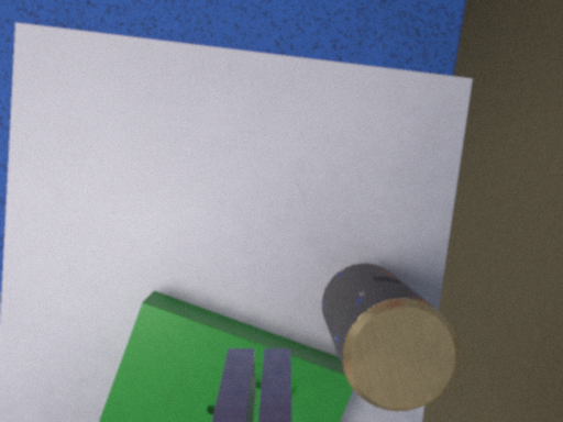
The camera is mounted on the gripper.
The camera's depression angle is 85°.
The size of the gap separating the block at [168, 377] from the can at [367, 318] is 0.7 in.
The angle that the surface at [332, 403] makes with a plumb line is 90°.
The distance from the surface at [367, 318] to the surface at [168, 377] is 7.0 in.
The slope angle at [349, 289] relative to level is 90°.
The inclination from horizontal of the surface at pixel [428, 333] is 0°.
